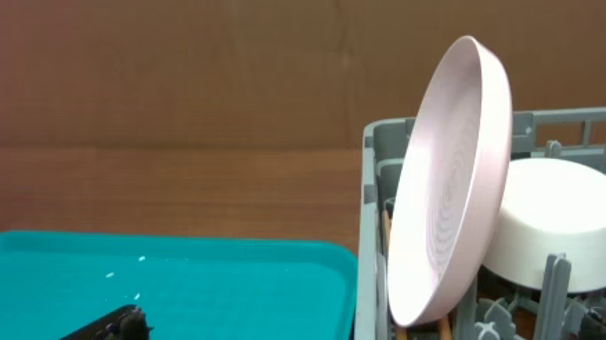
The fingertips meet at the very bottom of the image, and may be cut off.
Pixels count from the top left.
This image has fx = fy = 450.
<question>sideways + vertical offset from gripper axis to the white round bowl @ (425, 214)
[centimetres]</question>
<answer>right by 4.5 cm, then down by 9.6 cm</answer>
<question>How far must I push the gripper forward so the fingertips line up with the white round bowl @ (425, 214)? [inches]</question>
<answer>8.3 in</answer>
